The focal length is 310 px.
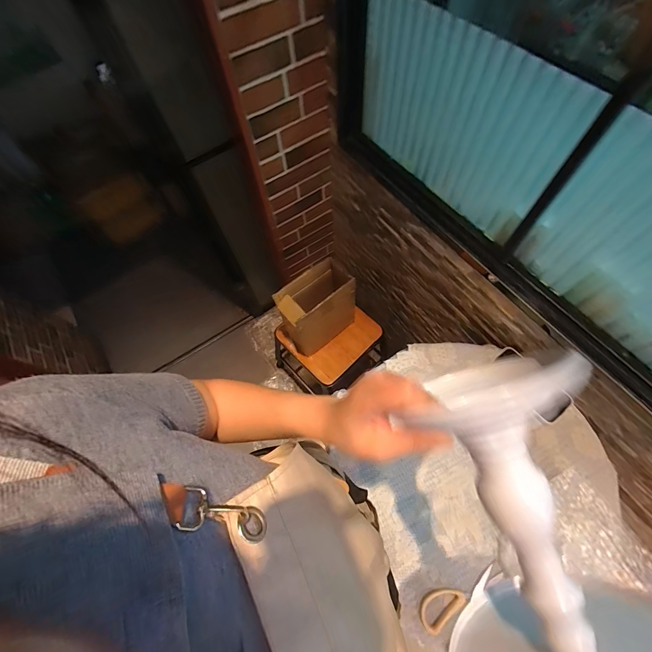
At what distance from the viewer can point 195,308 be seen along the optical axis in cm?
207.5

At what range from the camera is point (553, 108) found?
1.500 feet

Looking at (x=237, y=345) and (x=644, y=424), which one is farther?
(x=237, y=345)

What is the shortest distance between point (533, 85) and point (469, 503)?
70.8cm

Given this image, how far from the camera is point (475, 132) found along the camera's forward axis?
587mm

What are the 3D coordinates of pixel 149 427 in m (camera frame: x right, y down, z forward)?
(-0.121, 0.069, 0.215)

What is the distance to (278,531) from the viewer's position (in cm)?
21.9

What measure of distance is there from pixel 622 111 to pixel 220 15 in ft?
2.130

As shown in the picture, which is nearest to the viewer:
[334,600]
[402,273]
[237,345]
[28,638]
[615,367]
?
[28,638]

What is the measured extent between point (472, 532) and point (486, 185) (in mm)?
672

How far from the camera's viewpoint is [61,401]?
0.596ft

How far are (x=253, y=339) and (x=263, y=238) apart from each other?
2.453 ft

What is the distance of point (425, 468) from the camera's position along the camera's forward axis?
62.9 cm

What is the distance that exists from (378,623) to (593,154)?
24.20 inches

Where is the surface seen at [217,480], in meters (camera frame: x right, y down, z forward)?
(-0.076, 0.109, 0.220)

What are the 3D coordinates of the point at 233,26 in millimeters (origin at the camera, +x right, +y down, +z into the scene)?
(-172, -557, 582)

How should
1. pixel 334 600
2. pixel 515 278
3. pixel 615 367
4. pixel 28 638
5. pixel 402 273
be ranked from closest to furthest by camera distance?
pixel 28 638 < pixel 334 600 < pixel 615 367 < pixel 515 278 < pixel 402 273

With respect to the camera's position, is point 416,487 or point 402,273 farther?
point 402,273

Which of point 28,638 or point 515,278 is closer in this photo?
point 28,638

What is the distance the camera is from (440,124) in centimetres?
65.1

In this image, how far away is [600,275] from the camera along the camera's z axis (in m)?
0.533

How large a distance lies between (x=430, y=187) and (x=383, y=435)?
662mm

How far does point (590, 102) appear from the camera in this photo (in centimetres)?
41.8
